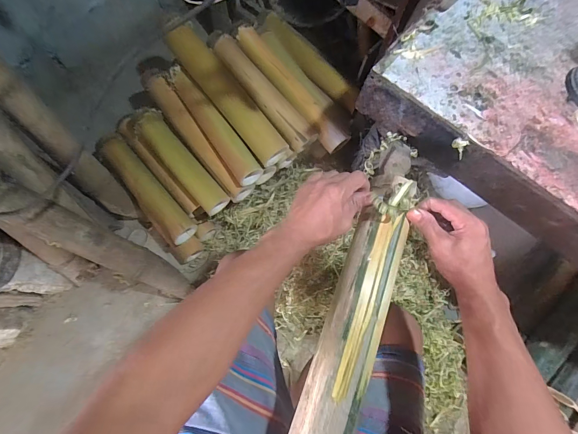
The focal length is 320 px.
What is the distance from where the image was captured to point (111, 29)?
104.3 centimetres

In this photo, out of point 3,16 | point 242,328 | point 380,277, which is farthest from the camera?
point 3,16

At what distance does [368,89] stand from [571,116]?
32.5 cm

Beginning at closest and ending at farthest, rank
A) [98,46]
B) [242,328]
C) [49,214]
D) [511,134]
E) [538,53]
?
[242,328] < [511,134] < [538,53] < [49,214] < [98,46]

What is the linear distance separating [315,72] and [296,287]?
0.621 metres

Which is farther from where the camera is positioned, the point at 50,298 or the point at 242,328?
the point at 50,298

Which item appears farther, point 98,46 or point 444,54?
point 98,46

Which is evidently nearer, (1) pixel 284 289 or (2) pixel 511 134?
(2) pixel 511 134

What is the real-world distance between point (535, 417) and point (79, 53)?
1.355 metres

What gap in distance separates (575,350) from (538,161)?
0.581 m

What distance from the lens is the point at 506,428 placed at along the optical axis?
11.39 inches

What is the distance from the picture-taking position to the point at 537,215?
0.517 metres

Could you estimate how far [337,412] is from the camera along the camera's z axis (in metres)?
0.344

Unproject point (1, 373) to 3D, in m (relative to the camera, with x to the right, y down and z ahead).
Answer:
(-0.697, 0.380, 0.766)

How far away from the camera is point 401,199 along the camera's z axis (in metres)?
0.400

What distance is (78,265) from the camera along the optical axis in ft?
2.589

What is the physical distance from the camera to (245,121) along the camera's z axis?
30.30 inches

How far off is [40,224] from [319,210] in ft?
1.812

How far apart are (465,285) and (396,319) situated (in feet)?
0.775

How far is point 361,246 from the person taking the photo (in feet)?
1.382

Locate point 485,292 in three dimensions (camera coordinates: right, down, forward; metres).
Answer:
(0.232, 0.089, 0.371)

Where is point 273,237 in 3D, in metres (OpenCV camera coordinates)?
(-0.020, 0.026, 0.392)

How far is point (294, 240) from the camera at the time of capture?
38.1 centimetres
